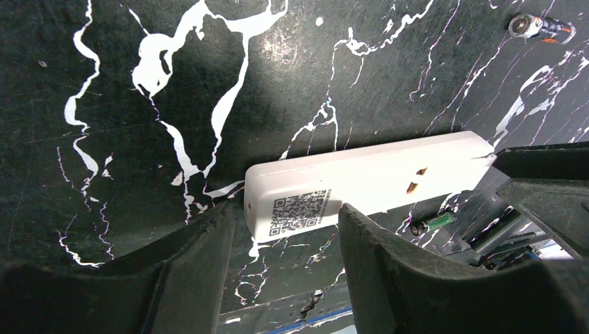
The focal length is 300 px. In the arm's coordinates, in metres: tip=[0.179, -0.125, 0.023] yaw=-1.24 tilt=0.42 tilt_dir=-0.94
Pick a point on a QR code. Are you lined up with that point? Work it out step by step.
QR code: at (299, 210)
Spot straight below the gripper: (284, 205)
Gap right in the image: about 0.003 m
Gap up in the image: about 0.009 m
Image right, in the arm's axes = (cos(yaw), sin(yaw)) = (cos(-1.24), sin(-1.24)) = (0.325, -0.946)
Image up, in the arm's axes = (-sin(yaw), cos(yaw)) = (0.946, 0.325)
Move = gap right * image right + gap up * image up = 0.003 * (0.325, -0.946) + 0.009 * (0.946, 0.325) = (0.009, 0.000) m
Target = tip + move = (0.179, -0.125) + (0.009, 0.000) = (0.188, -0.125) m
Distance to move = sqrt(0.009^2 + 0.000^2) = 0.009 m
Lined up (within 0.02 m)? 0.009 < 0.02, so yes
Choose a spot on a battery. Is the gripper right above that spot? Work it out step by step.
Battery: at (442, 219)
Spot straight below the gripper: (284, 205)
Gap right in the image: about 0.148 m
Gap up in the image: about -0.091 m
Image right, in the arm's axes = (cos(yaw), sin(yaw)) = (cos(-1.24), sin(-1.24)) = (0.325, -0.946)
Image up, in the arm's axes = (-sin(yaw), cos(yaw)) = (0.946, 0.325)
Move = gap right * image right + gap up * image up = 0.148 * (0.325, -0.946) + (-0.091) * (0.946, 0.325) = (-0.038, -0.170) m
Target = tip + move = (0.179, -0.125) + (-0.038, -0.170) = (0.141, -0.295) m
Distance to move = sqrt((-0.038)^2 + (-0.170)^2) = 0.174 m
Lined up (within 0.02 m)? 0.174 >= 0.02, so no
